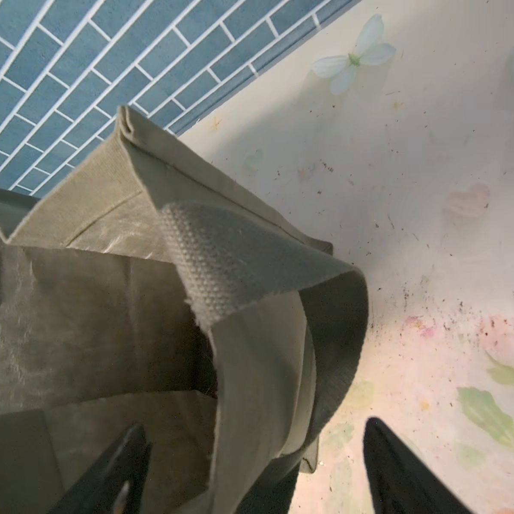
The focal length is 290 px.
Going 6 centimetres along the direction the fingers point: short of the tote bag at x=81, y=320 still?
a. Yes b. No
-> a. Yes
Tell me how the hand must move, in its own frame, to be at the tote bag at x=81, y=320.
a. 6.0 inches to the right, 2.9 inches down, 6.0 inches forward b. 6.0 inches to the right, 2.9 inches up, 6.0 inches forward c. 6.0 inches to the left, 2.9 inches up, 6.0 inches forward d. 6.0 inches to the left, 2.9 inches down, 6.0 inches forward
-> d. 6.0 inches to the left, 2.9 inches down, 6.0 inches forward
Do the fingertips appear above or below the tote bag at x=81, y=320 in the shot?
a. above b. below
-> b. below
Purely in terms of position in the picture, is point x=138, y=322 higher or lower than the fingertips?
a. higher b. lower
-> a. higher
